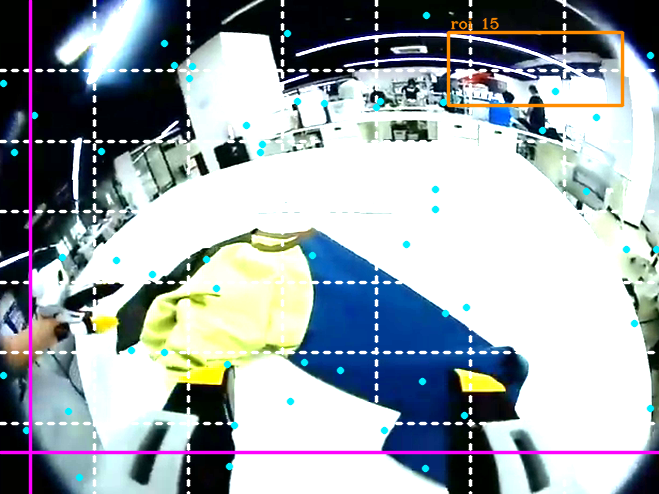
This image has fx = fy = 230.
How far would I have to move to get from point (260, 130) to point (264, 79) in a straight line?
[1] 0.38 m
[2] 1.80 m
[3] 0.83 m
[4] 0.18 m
3
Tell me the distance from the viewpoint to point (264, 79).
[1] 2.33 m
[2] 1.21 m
1
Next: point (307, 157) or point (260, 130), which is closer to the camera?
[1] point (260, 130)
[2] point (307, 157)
2
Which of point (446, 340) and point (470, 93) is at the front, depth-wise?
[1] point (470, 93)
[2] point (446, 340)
2
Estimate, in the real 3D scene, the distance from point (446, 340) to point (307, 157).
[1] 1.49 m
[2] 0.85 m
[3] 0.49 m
2
